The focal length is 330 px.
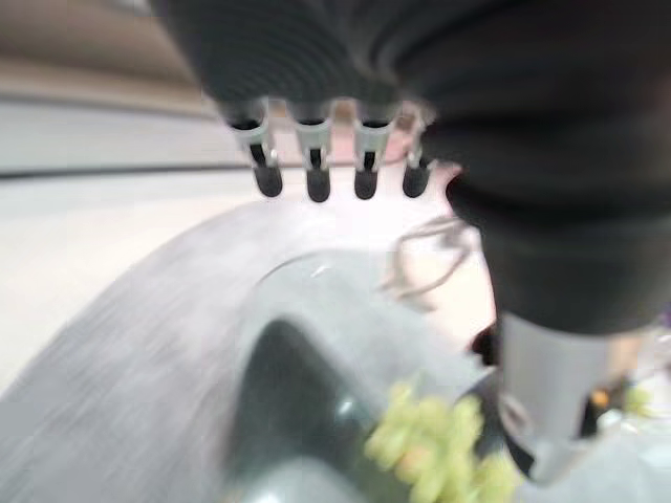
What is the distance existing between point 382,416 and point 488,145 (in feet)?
1.20

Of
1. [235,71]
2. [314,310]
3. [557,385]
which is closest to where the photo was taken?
[235,71]

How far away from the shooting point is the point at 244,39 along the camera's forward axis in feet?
0.25

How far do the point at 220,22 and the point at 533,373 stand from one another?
15.6cm

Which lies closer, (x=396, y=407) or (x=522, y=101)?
(x=522, y=101)

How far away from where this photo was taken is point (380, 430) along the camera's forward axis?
33.3cm

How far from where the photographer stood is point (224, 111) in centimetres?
12.1

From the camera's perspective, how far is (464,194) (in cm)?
6.5

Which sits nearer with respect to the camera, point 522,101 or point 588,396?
point 522,101

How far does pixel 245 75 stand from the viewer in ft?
0.21

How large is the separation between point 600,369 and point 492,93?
11.6 centimetres

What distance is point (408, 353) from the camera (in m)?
0.47

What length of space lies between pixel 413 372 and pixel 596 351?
358 millimetres

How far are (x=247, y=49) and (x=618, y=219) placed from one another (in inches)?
3.45

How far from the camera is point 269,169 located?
185 millimetres

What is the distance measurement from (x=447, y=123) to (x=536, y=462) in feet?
0.62

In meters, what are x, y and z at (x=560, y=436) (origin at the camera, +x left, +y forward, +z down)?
(-0.102, 0.152, 0.077)

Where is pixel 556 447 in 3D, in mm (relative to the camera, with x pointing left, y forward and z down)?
(-104, 158, 85)

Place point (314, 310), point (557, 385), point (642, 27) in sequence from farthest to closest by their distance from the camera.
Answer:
point (314, 310)
point (557, 385)
point (642, 27)

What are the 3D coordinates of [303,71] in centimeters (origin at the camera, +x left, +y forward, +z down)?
(0.7, 6.2, -3.8)

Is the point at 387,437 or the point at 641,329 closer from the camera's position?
the point at 641,329

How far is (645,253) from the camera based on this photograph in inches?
2.97

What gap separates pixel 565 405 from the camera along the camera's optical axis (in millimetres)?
138
